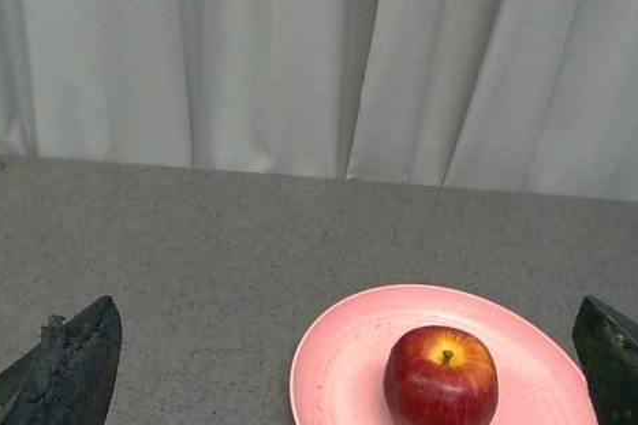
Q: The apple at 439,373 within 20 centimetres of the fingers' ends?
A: Nope.
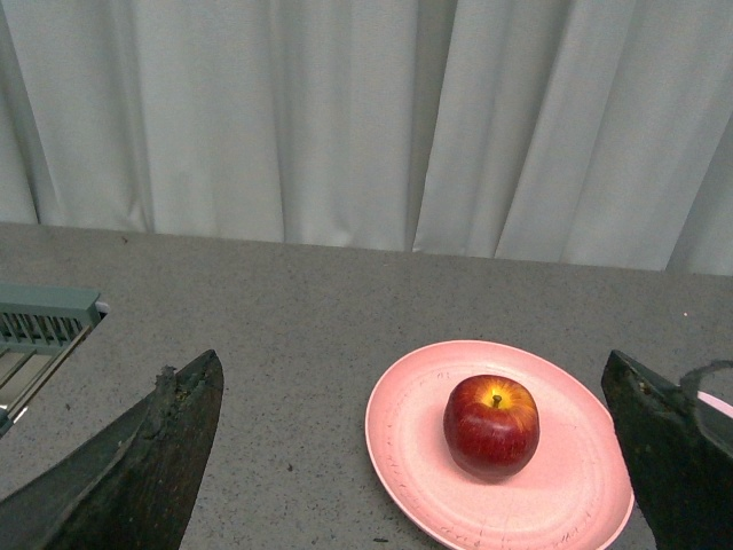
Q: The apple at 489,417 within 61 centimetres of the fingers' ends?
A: Yep.
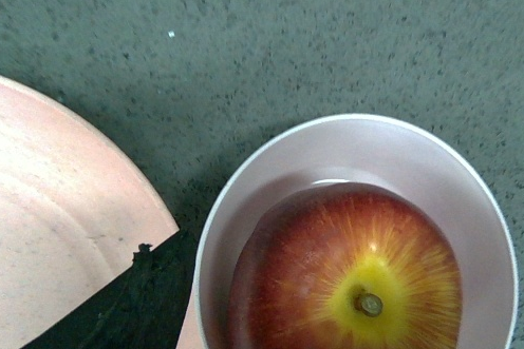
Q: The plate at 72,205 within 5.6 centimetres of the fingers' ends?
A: Nope.
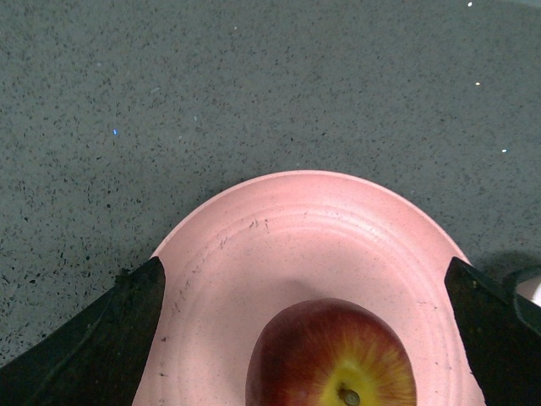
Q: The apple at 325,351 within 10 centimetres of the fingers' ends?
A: Yep.
